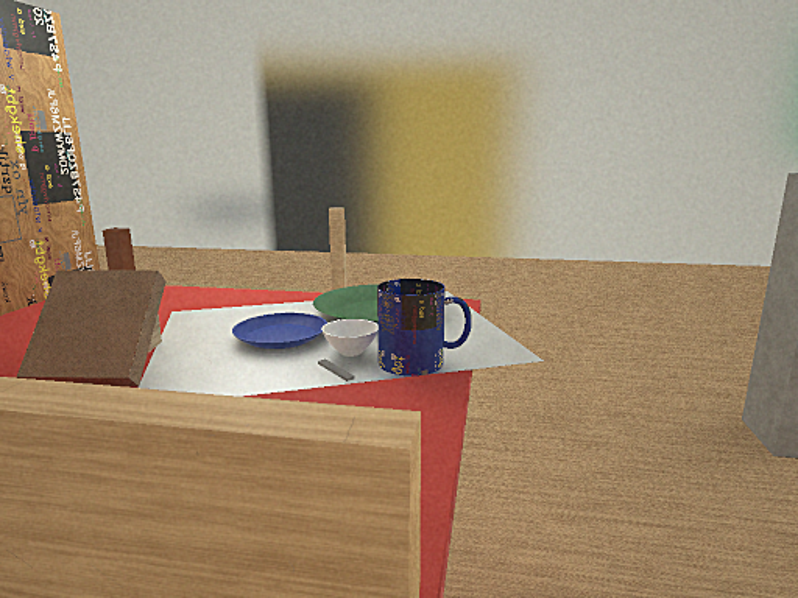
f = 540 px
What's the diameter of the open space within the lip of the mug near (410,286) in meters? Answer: 0.094
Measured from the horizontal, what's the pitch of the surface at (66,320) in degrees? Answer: 44
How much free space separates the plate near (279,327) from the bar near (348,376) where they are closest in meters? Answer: 0.062
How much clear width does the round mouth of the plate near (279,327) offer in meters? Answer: 0.150
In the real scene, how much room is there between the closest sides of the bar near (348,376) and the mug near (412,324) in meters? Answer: 0.049
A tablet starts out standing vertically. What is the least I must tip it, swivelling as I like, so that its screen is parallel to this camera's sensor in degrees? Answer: 16
